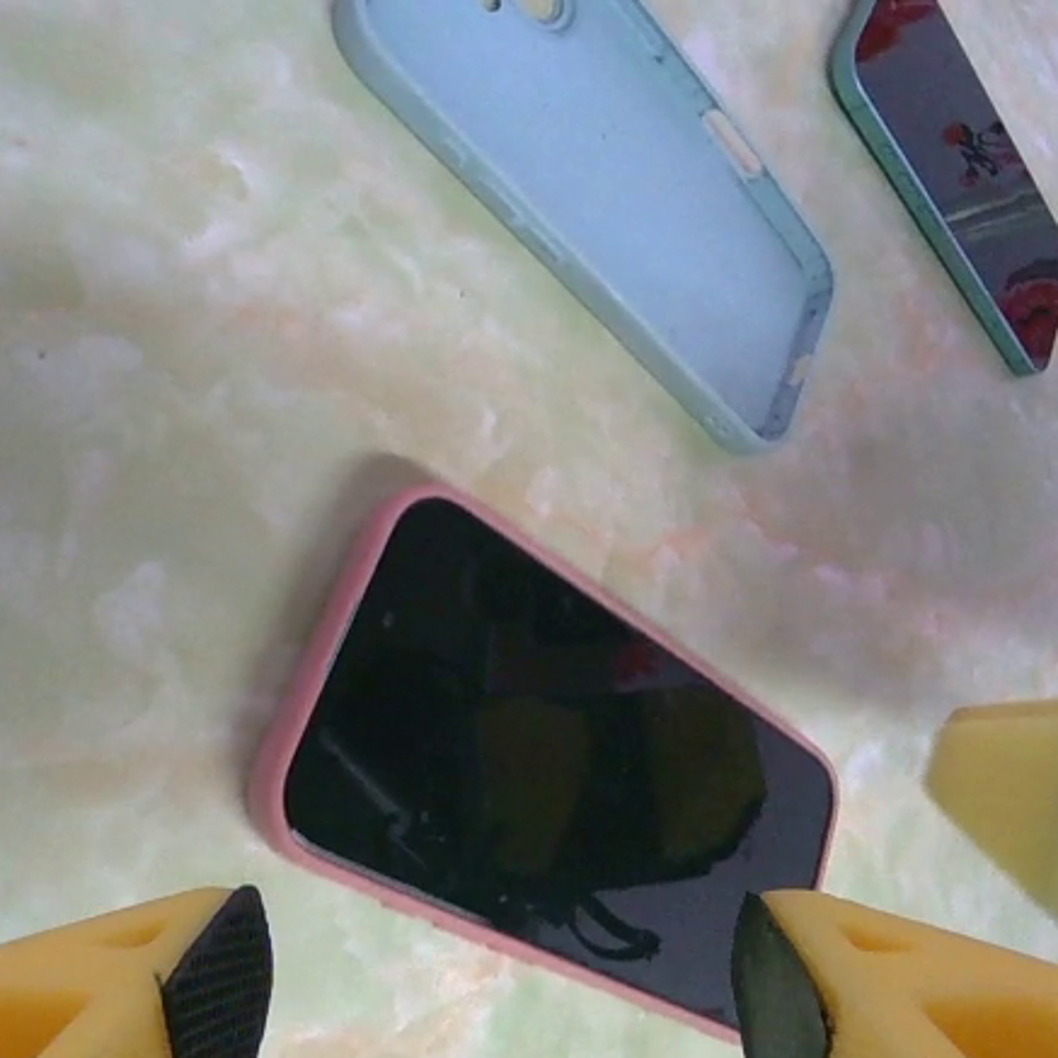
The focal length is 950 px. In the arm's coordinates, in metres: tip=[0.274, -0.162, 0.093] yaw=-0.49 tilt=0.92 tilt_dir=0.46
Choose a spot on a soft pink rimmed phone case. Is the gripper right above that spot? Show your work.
Soft pink rimmed phone case: pixel (267, 785)
Where the gripper would land: (208, 825)
Gap right in the picture ≈ 0.007 m
Gap up in the picture ≈ 0.007 m
Picture right, in the arm's axes = (cos(yaw), sin(yaw)) = (cos(-0.49), sin(-0.49)) = (0.882, -0.471)
Picture up, in the arm's axes = (-sin(yaw), cos(yaw)) = (0.471, 0.882)
Move = gap right × picture right + gap up × picture up = 0.007 × (0.882, -0.471) + 0.007 × (0.471, 0.882) = (0.009, 0.003) m
Target = tip + move = (0.274, -0.162) + (0.009, 0.003) = (0.283, -0.159) m
Distance to move = √(0.009² + 0.003²) = 0.009 m
Lined up (within 0.02 m)? 0.009 < 0.02, so yes
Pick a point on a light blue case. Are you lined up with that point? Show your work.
Light blue case: pixel (575, 119)
Where the gripper would land: (208, 825)
Gap right in the picture ≈ 0.075 m
Gap up in the picture ≈ 0.163 m
Picture right, in the arm's axes = (cos(yaw), sin(yaw)) = (cos(-0.49), sin(-0.49)) = (0.882, -0.471)
Picture up, in the arm's axes = (-sin(yaw), cos(yaw)) = (0.471, 0.882)
Move = gap right × picture right + gap up × picture up = 0.075 × (0.882, -0.471) + 0.163 × (0.471, 0.882) = (0.143, 0.108) m
Target = tip + move = (0.274, -0.162) + (0.143, 0.108) = (0.417, -0.054) m
Distance to move = √(0.143² + 0.108²) = 0.179 m
Lined up (within 0.02 m)? 0.179 ≥ 0.02, so no
